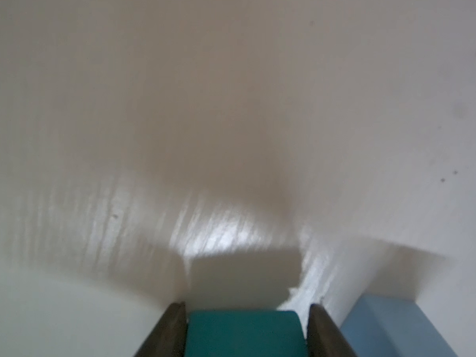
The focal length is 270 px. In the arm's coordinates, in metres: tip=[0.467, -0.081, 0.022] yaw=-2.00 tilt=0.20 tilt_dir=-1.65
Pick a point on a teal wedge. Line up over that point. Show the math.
Teal wedge: pixel (243, 355)
Spot straight below the gripper: (246, 317)
Offset right in the image ≈ -0.003 m
Offset up in the image ≈ 0.003 m
Image right, in the arm's axes = (cos(yaw), sin(yaw)) = (cos(-2.00), sin(-2.00)) = (-0.416, -0.909)
Image up, in the arm's axes = (-sin(yaw), cos(yaw)) = (0.909, -0.416)
Move = offset right · image right + offset up · image up = -0.003 · (-0.416, -0.909) + 0.003 · (0.909, -0.416) = (0.004, 0.001) m
Target = tip + move = (0.467, -0.081) + (0.004, 0.001) = (0.471, -0.080) m
Distance to move = √(0.004² + 0.001²) = 0.004 m
Lined up to begin with (within 0.02 m)? 0.004 < 0.02, so yes
